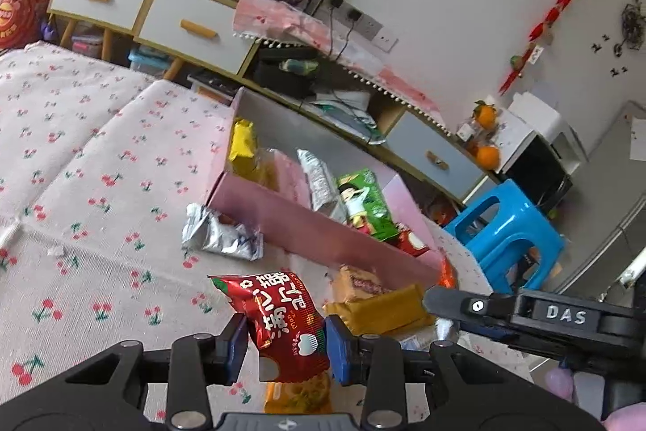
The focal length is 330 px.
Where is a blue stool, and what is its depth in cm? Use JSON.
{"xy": [508, 231], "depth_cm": 86.5}
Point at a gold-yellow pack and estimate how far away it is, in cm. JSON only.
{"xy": [377, 303], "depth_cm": 24.2}
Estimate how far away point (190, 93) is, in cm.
38.3
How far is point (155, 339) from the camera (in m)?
0.162
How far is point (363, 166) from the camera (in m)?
0.433
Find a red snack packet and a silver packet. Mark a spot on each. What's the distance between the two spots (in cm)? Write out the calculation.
Red snack packet: at (284, 321), depth ≈ 14.0 cm
Silver packet: at (221, 234), depth ≈ 22.3 cm
Gap across the image ≈ 5.8 cm
Depth gap = 22.3 - 14.0 = 8.3 cm
Distance = sqrt(gap across the image^2 + depth gap^2) = sqrt(5.8^2 + 8.3^2) = 10.1 cm
